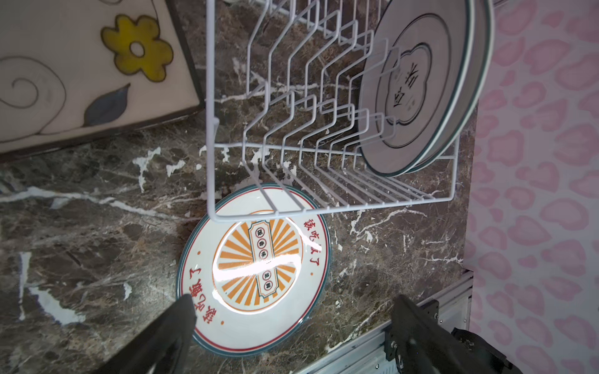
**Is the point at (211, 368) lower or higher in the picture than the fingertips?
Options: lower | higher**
lower

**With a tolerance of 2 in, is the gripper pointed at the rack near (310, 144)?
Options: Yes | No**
Yes

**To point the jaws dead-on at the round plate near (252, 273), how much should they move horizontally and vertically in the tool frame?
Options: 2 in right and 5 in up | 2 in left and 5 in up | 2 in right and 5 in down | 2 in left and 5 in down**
2 in left and 5 in down

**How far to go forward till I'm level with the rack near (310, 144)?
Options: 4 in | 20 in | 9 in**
9 in

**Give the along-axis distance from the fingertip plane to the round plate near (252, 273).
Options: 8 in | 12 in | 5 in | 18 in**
5 in

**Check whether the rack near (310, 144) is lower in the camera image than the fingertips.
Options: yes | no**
no

